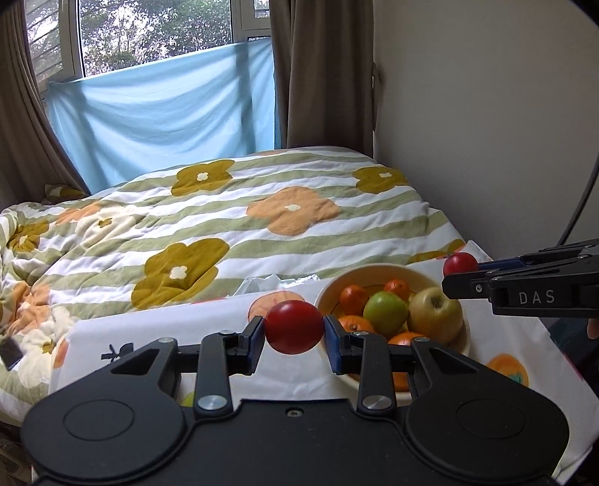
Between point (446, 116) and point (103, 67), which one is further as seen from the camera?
point (103, 67)

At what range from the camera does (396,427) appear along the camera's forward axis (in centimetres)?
5.3

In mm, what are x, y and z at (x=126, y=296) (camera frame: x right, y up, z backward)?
(-449, -98, -647)

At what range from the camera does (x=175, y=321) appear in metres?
0.358

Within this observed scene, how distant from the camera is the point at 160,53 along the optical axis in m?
1.104

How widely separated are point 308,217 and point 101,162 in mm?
1275

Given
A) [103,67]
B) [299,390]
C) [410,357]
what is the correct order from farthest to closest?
[103,67] → [299,390] → [410,357]

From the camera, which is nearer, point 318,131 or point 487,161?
point 487,161

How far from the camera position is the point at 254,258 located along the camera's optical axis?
0.715 m

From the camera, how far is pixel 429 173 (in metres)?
1.052

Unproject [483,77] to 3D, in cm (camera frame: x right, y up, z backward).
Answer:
(61.5, 59.3, -60.1)

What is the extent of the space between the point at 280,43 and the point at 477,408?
148.3 centimetres

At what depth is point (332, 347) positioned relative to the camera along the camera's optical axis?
121 mm

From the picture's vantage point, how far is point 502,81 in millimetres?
537

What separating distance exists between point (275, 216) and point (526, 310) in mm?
791

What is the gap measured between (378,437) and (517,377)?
1.195ft

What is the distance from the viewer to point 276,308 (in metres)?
0.144

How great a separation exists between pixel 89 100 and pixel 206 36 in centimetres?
73.2

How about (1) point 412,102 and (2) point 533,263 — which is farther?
(1) point 412,102

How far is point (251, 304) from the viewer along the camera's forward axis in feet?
1.243

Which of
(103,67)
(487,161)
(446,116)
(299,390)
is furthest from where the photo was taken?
(103,67)

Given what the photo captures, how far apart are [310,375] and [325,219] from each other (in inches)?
24.06

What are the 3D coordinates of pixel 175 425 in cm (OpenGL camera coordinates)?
(-2.6, -3.7, -5.0)
